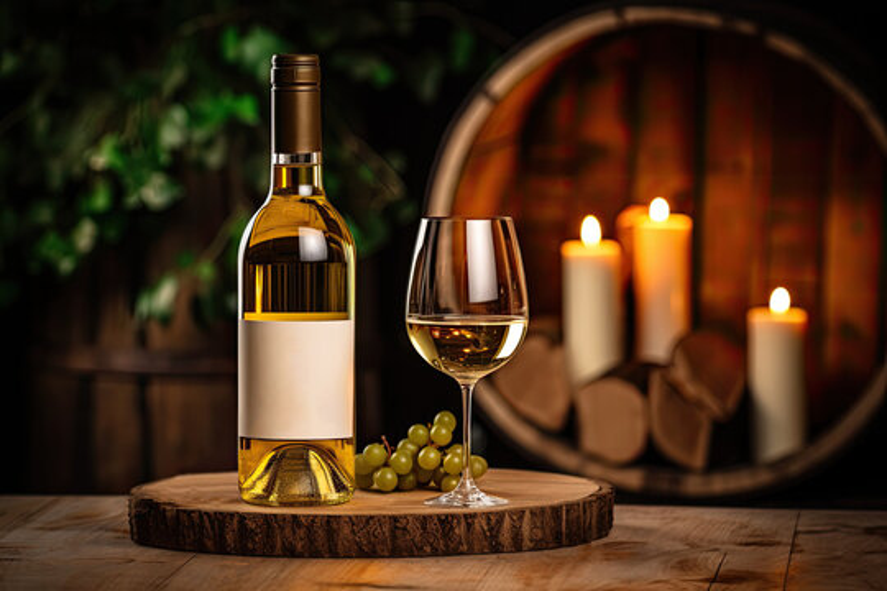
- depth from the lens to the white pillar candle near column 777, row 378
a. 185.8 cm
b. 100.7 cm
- a.
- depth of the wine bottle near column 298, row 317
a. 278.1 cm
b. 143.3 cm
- b.
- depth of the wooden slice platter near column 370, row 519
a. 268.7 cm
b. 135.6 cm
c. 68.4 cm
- b.
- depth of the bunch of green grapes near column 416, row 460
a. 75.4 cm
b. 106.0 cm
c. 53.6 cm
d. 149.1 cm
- d.
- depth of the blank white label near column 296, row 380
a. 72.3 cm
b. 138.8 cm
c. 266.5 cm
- b.
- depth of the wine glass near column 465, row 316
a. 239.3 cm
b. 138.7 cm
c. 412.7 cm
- b.
